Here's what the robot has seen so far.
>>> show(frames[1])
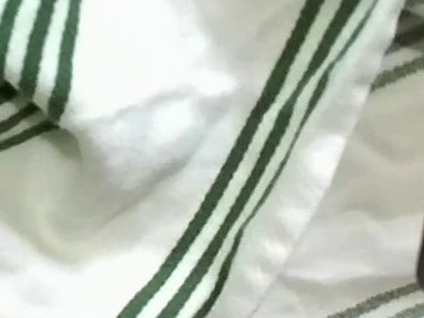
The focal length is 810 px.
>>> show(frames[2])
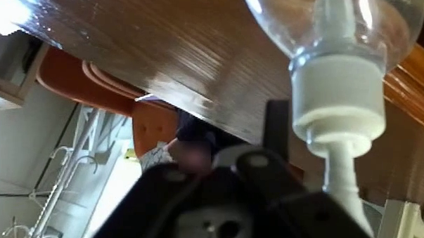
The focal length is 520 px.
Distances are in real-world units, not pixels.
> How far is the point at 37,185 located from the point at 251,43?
Around 426cm
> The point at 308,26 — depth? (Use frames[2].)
Around 17cm
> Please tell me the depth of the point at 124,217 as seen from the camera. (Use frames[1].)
Around 33cm
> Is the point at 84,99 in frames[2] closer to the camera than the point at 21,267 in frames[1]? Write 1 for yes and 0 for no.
0
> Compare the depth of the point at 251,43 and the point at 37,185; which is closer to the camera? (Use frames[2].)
The point at 251,43
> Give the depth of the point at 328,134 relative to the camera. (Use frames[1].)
Around 31cm
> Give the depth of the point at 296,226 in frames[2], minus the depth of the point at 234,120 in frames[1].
-25cm
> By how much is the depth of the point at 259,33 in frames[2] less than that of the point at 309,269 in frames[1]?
7cm
